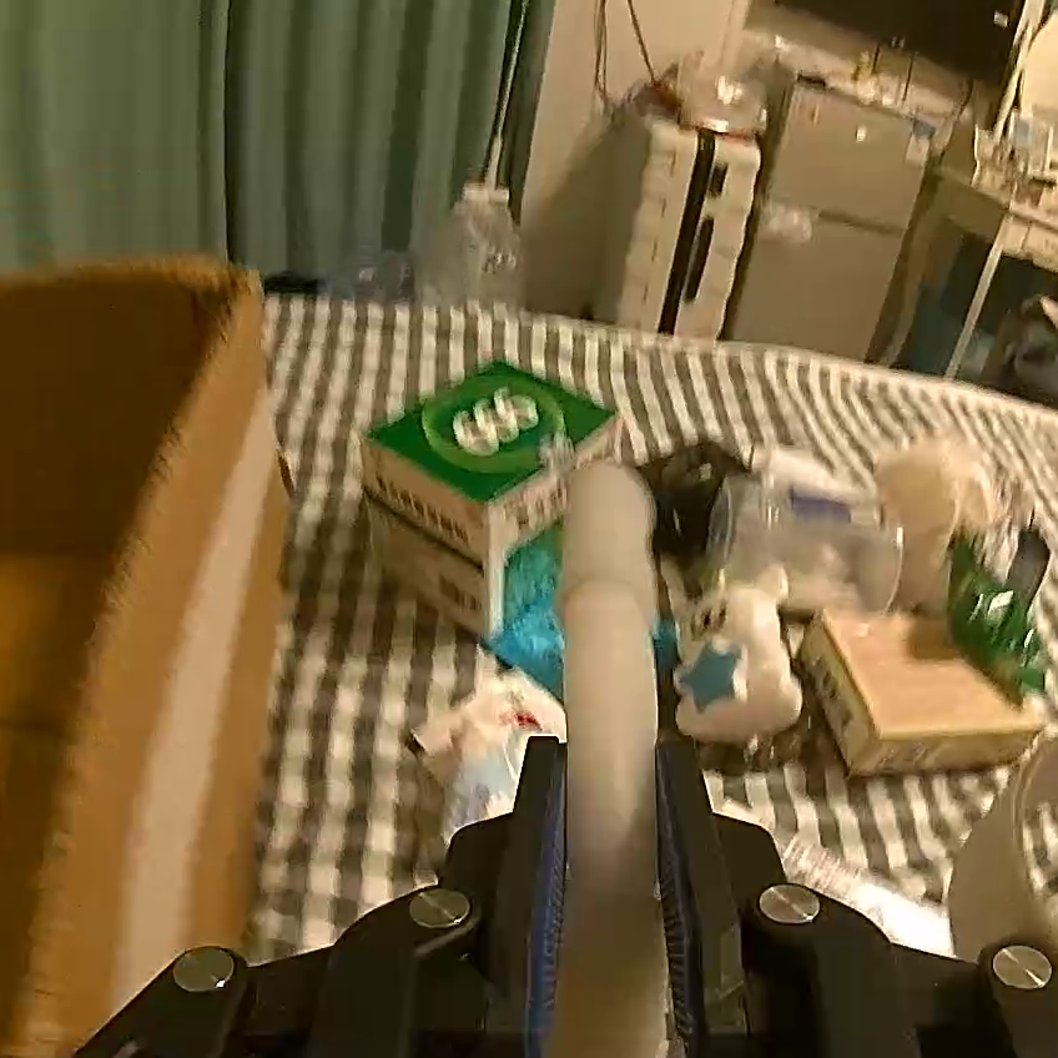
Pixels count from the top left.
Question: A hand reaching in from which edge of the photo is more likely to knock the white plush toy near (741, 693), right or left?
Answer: right

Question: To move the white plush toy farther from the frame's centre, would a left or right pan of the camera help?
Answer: left

